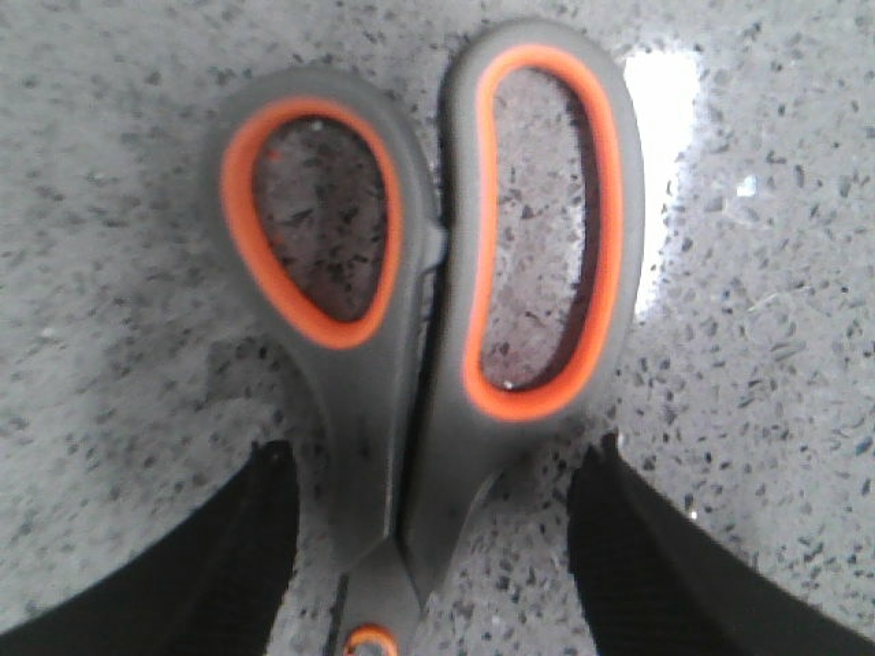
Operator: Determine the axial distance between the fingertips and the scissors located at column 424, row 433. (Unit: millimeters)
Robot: 13 mm.
